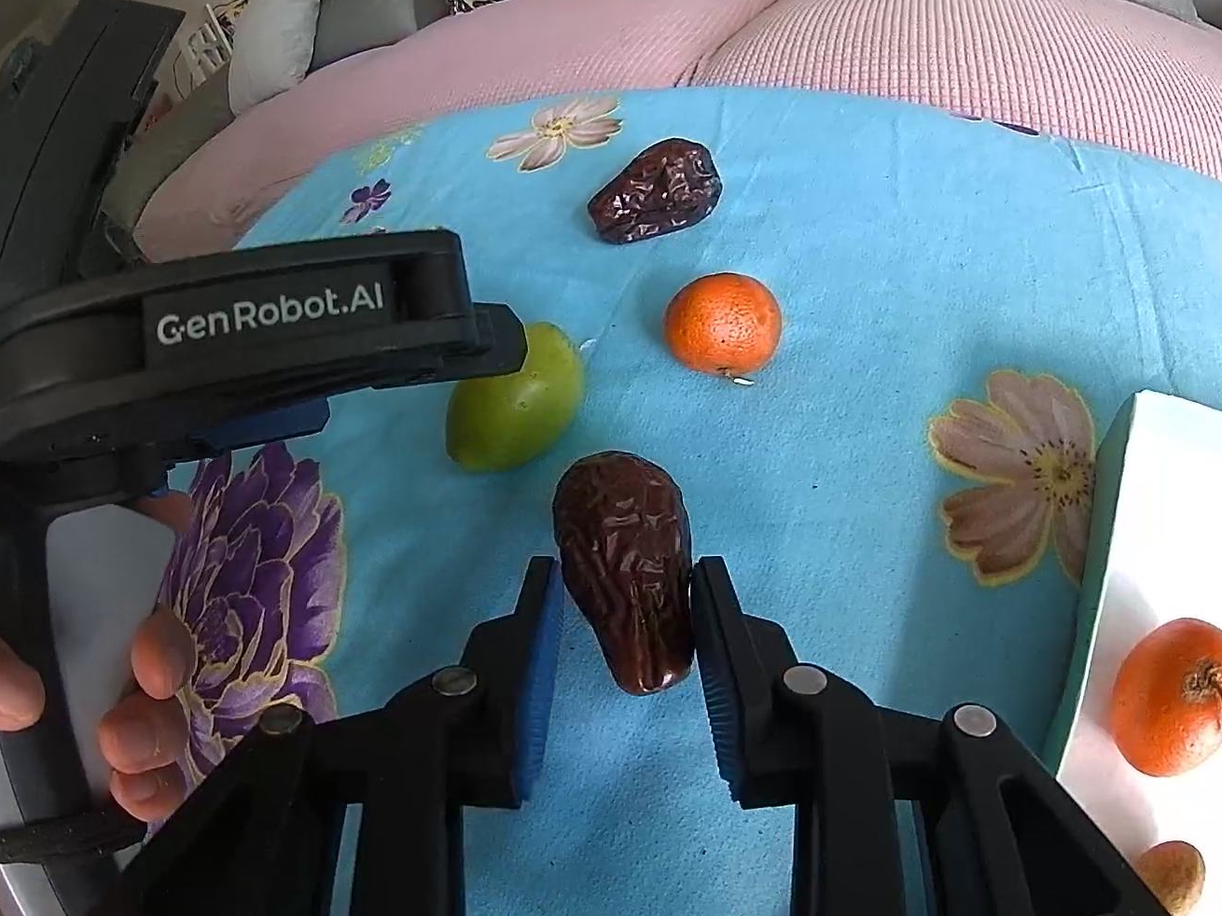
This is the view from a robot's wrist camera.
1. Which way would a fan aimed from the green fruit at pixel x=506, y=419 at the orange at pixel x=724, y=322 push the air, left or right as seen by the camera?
right
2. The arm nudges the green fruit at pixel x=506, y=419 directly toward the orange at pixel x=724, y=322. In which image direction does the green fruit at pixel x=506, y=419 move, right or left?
right
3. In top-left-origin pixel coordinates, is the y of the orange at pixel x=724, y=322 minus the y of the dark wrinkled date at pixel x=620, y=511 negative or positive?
negative
